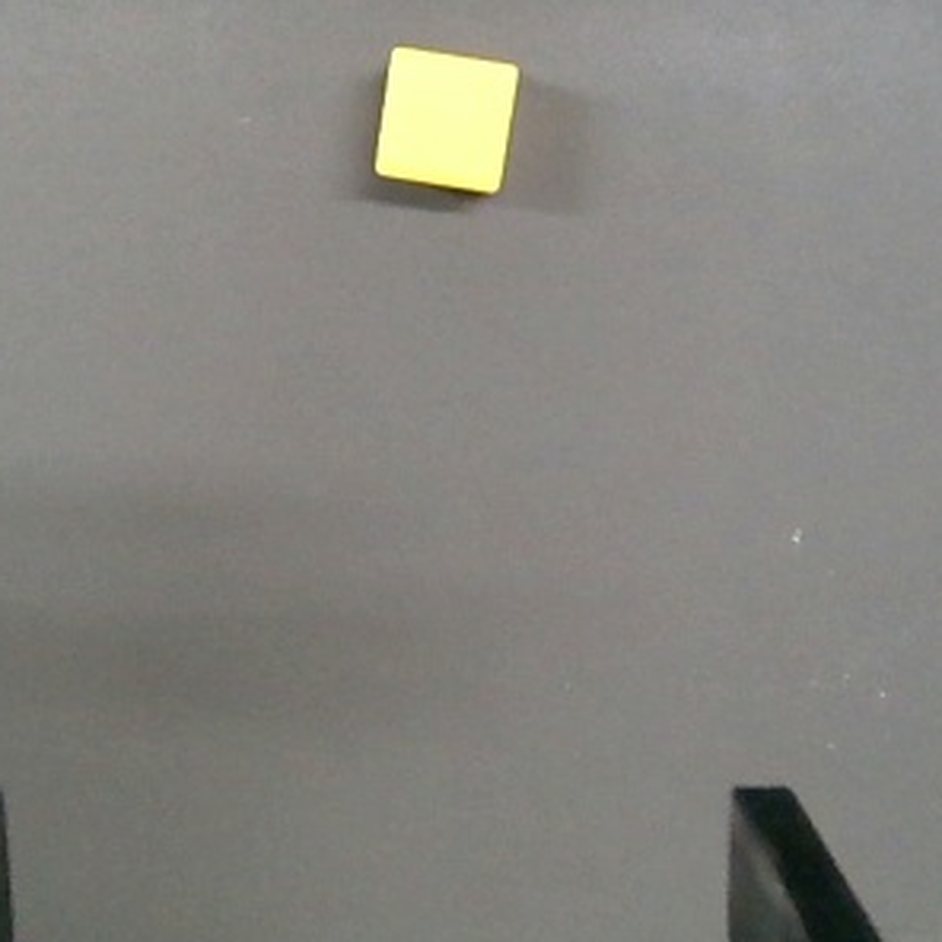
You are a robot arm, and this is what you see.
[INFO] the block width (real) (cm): 5.2
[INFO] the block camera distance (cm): 48.2
